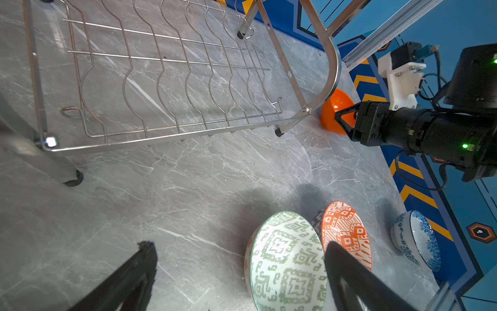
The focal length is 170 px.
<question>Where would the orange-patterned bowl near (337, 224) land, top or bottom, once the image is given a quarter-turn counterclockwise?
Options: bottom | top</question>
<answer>top</answer>
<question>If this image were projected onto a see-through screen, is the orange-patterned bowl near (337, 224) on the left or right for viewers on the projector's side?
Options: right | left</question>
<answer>right</answer>
